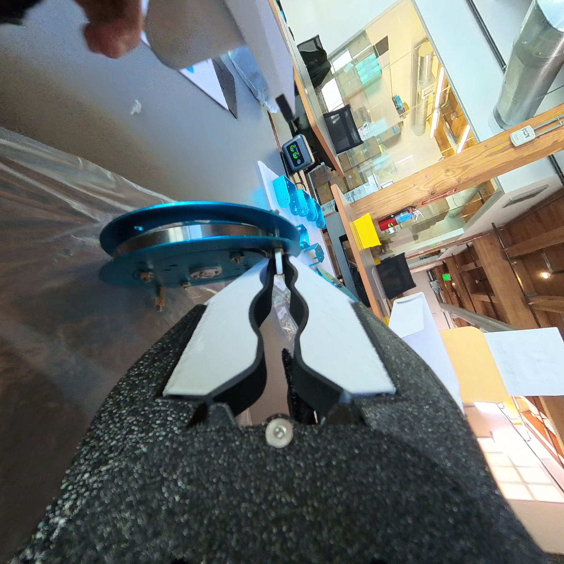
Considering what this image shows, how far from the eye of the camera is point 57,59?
17.5 cm

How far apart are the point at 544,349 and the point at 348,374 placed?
1308mm

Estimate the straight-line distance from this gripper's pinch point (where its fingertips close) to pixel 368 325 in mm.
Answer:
81

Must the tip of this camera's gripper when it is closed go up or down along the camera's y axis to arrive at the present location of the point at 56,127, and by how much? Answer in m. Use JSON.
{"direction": "up", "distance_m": 0.088}

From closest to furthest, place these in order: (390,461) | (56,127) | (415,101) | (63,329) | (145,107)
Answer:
(390,461) < (63,329) < (56,127) < (145,107) < (415,101)

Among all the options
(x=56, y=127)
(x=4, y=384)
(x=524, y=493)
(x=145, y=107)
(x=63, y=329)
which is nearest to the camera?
(x=4, y=384)

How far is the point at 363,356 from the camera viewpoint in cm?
7.3

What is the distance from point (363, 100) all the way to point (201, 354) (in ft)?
17.794

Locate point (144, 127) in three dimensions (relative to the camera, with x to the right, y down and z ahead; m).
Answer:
(-0.133, -0.148, 0.228)

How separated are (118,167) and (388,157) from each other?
469.7cm

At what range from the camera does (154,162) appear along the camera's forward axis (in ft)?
0.738

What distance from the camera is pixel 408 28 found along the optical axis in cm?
380.1

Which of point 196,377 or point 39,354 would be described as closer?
point 196,377

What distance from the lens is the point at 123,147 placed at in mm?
200

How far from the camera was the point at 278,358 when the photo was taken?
0.298 m

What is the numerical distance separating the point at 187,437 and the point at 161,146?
0.274 metres

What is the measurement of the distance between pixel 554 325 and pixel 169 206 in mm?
7604

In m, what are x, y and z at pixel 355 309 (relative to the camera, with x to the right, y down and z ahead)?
(0.029, 0.011, 0.092)

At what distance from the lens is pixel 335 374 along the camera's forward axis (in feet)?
0.222

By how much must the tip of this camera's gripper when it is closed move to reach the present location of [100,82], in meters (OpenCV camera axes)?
(-0.153, -0.154, 0.049)

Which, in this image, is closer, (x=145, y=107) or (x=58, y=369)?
(x=58, y=369)

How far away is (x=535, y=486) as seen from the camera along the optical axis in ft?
16.105

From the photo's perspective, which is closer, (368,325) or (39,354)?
(368,325)

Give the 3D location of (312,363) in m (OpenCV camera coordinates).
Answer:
(0.009, 0.025, 0.071)

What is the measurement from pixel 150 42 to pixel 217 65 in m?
0.413

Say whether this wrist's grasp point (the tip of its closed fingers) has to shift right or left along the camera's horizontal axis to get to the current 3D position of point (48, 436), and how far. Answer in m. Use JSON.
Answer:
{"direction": "left", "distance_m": 0.110}

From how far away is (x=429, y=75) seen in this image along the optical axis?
3.779 meters
